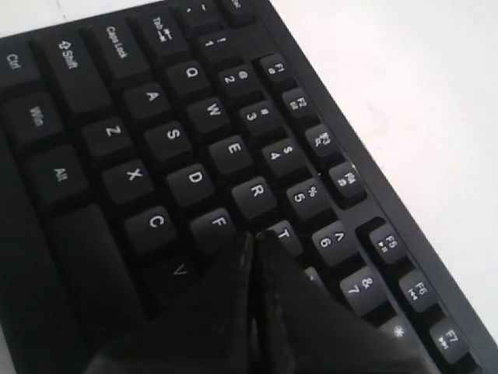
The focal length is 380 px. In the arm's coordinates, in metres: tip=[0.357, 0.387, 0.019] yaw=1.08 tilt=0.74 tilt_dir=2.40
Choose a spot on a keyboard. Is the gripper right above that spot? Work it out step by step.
Keyboard: at (168, 126)
Where the gripper would land: (245, 281)
Gap right in the picture ≈ -0.030 m
Gap up in the picture ≈ 0.056 m
Picture right, in the arm's axes = (cos(yaw), sin(yaw)) = (cos(1.08), sin(1.08)) = (0.471, 0.882)
Picture up, in the arm's axes = (-sin(yaw), cos(yaw)) = (-0.882, 0.471)
Move = gap right · picture right + gap up · picture up = -0.030 · (0.471, 0.882) + 0.056 · (-0.882, 0.471) = (-0.064, 0.000) m
Target = tip + move = (0.357, 0.387) + (-0.064, 0.000) = (0.293, 0.387) m
Distance to move = √((-0.064)² + 0.000²) = 0.064 m
Lined up (within 0.02 m)? 0.064 ≥ 0.02, so no
